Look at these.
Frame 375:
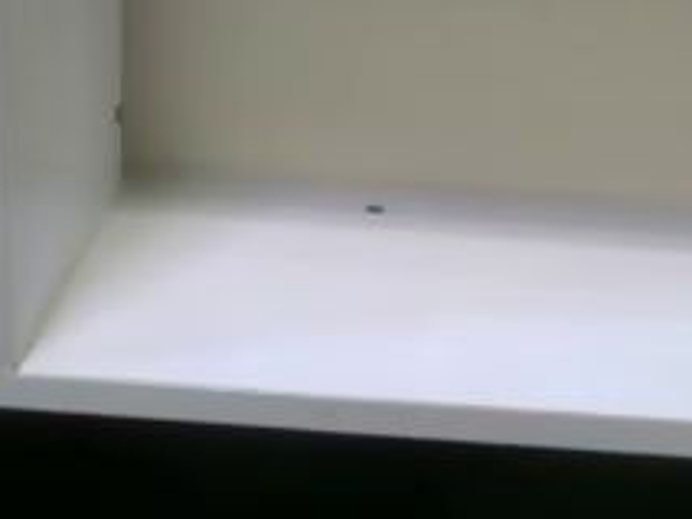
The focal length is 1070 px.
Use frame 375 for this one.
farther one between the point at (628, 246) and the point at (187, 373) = point at (628, 246)
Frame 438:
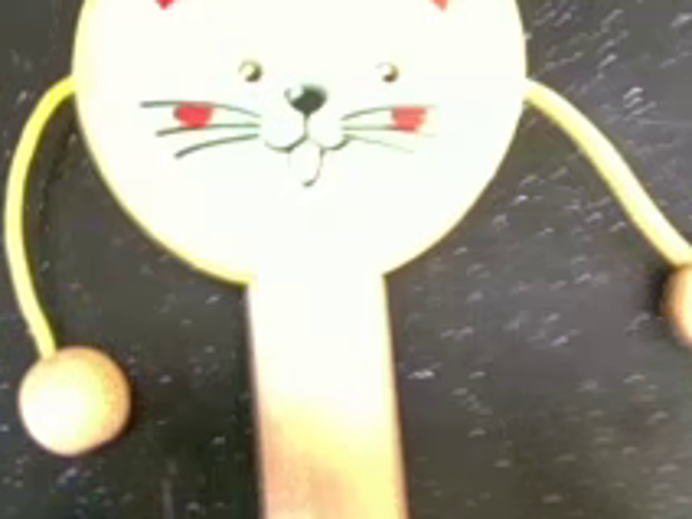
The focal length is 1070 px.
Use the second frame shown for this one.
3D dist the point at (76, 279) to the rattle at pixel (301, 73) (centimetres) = 3.8
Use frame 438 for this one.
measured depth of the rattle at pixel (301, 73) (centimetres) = 11.9
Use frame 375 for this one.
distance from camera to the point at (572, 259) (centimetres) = 42.5
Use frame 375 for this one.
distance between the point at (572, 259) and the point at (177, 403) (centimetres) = 18.6
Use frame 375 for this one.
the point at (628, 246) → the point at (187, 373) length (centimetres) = 21.2
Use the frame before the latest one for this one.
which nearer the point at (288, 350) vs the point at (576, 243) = point at (288, 350)
